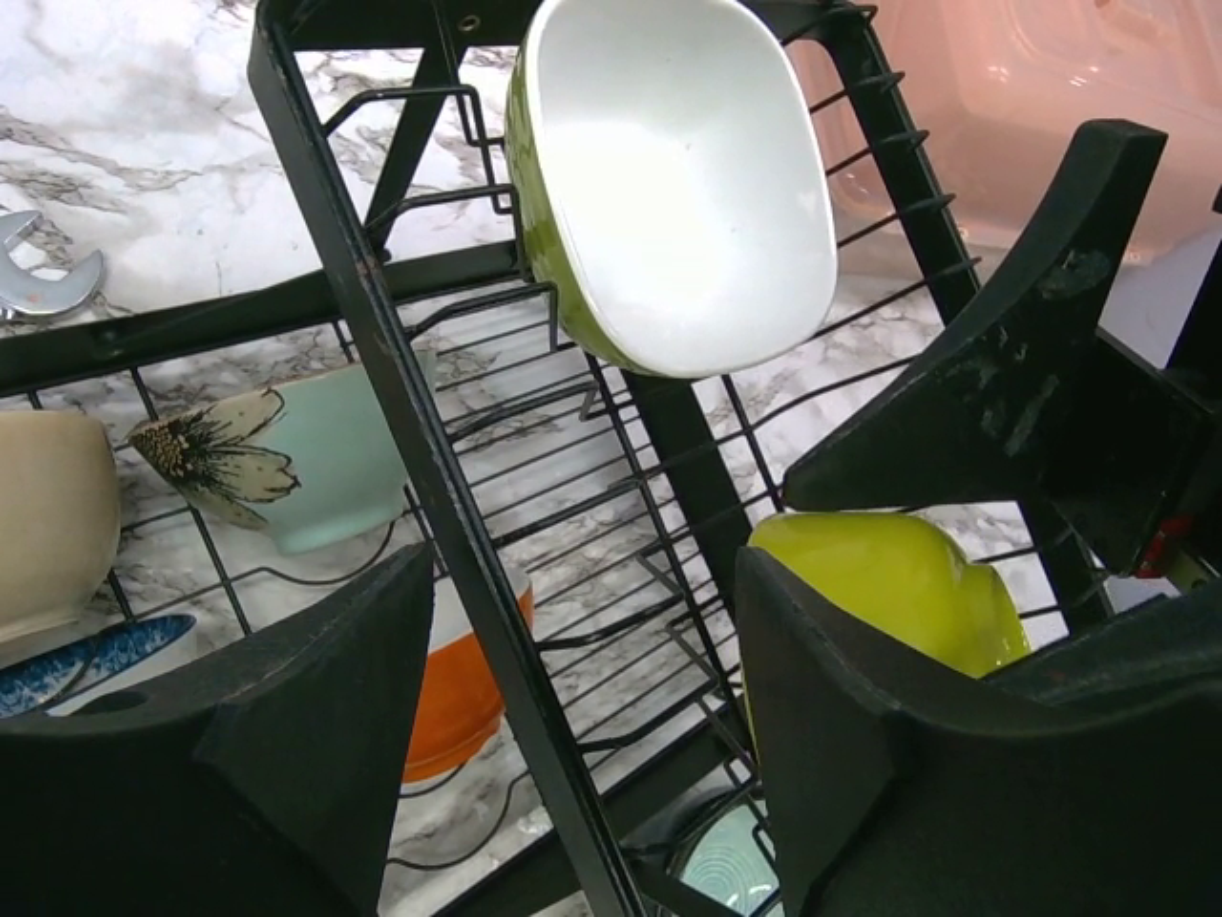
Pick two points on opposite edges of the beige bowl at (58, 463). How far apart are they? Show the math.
Actual span ≈ 7.3 cm
Edges: (60, 411), (60, 627)
Span in the image = 627 - 411 = 216 px
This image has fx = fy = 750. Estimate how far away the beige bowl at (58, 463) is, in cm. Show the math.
Distance from the camera = focal length · actual span / span in the image = 750 · 7.3 / 216 = 25.3 cm
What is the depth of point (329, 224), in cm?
14.9
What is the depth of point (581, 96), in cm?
20.2
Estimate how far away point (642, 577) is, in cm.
45.4
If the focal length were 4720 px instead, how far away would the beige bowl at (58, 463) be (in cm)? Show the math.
Distance from the camera = focal length · actual span / span in the image = 4720 · 7.3 / 216 = 159.5 cm
